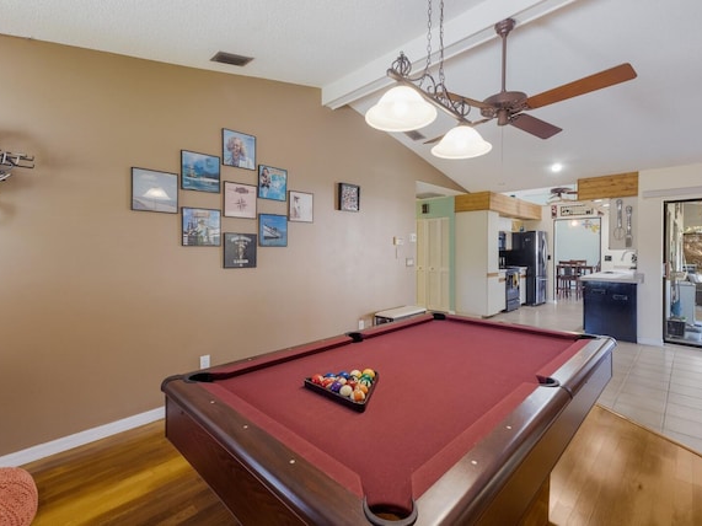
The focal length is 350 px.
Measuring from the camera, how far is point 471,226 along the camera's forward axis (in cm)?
624

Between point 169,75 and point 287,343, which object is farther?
point 287,343

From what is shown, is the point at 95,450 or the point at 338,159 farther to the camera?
the point at 338,159

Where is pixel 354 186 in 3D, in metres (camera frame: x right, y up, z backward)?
(0.04, 0.88, -4.05)

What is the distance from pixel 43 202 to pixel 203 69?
151cm

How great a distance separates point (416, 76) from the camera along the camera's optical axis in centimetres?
307

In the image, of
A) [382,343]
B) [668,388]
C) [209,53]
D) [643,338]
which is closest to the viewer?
[382,343]

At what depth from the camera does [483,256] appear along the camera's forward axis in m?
6.07

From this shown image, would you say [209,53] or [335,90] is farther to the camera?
[335,90]

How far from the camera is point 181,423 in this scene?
4.03 feet

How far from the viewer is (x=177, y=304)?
2.69 metres

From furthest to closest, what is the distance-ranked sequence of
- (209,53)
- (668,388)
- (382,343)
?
1. (668,388)
2. (209,53)
3. (382,343)

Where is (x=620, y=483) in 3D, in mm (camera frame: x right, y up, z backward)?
(1481, -1216, -1963)

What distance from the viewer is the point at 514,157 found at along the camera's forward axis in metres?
4.87

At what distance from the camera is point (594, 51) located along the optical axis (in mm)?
2763

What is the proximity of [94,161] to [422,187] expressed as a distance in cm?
441

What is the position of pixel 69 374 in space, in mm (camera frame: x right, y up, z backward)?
(-1812, -716, -2234)

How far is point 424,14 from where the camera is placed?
7.77ft

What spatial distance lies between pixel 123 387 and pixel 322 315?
1861 millimetres

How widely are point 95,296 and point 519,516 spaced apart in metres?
2.58

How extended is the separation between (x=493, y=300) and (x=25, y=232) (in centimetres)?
618

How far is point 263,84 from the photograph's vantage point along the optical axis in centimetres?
317

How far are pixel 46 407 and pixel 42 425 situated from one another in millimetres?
111
